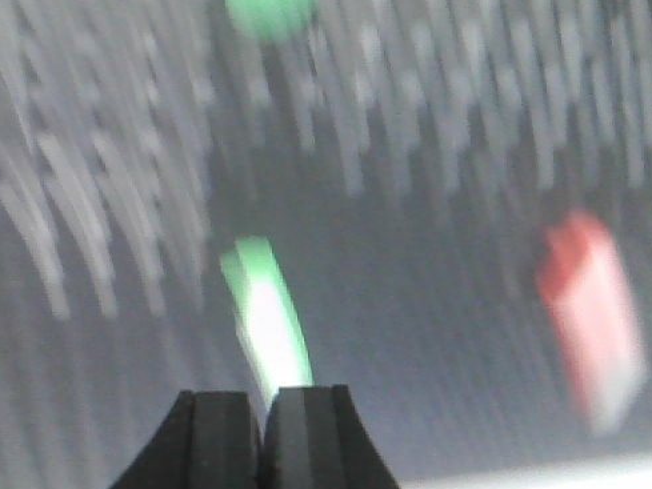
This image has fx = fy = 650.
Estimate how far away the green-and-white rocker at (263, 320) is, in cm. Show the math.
True span ~ 2.6 cm
Endpoints: (236, 330), (296, 310)
Span in the image = sqrt((296 - 236)**2 + (330 - 310)**2) = 63 px
Depth = focal length * true span / span in the image = 650 * 2.6 / 63 = 26.8 cm
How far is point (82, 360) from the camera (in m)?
0.263
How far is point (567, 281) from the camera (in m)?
0.286
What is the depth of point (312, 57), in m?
0.206
